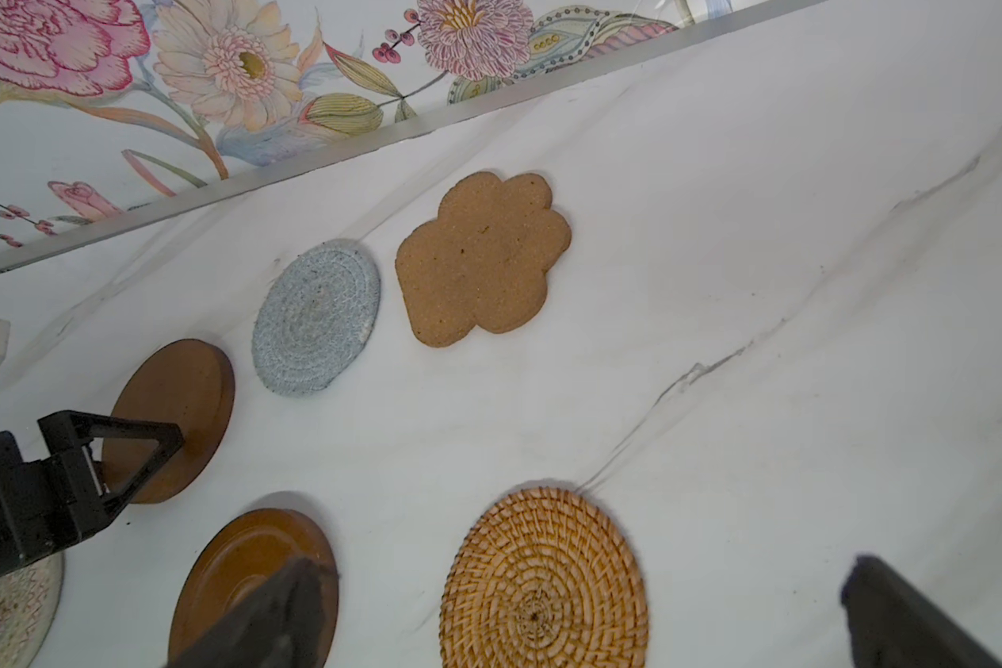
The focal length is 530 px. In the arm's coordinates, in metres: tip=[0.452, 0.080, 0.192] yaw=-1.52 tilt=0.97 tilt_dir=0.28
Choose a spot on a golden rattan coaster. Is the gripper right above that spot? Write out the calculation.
Golden rattan coaster: pixel (541, 615)
Spot straight below the gripper: (702, 587)
Offset right in the image ~ -0.078 m
Offset up in the image ~ -0.012 m
Image right, in the arm's axes = (cos(yaw), sin(yaw)) = (cos(-1.52), sin(-1.52)) = (0.051, -0.999)
Image up, in the arm's axes = (-sin(yaw), cos(yaw)) = (0.999, 0.051)
Move = offset right * image right + offset up * image up = -0.078 * (0.051, -0.999) + (-0.012) * (0.999, 0.051) = (-0.016, 0.077) m
Goal = tip + move = (0.452, 0.080) + (-0.016, 0.077) = (0.436, 0.157) m
Length of the move = sqrt((-0.016)**2 + 0.077**2) = 0.079 m
Lined up (within 0.02 m)? 0.079 >= 0.02, so no
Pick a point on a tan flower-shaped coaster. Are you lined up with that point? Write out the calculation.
Tan flower-shaped coaster: pixel (478, 258)
Spot straight below the gripper: (702, 587)
Offset right in the image ~ -0.125 m
Offset up in the image ~ 0.178 m
Image right, in the arm's axes = (cos(yaw), sin(yaw)) = (cos(-1.52), sin(-1.52)) = (0.051, -0.999)
Image up, in the arm's axes = (-sin(yaw), cos(yaw)) = (0.999, 0.051)
Move = offset right * image right + offset up * image up = -0.125 * (0.051, -0.999) + 0.178 * (0.999, 0.051) = (0.171, 0.134) m
Goal = tip + move = (0.452, 0.080) + (0.171, 0.134) = (0.623, 0.214) m
Length of the move = sqrt(0.171**2 + 0.134**2) = 0.217 m
Lined up (within 0.02 m)? 0.217 >= 0.02, so no
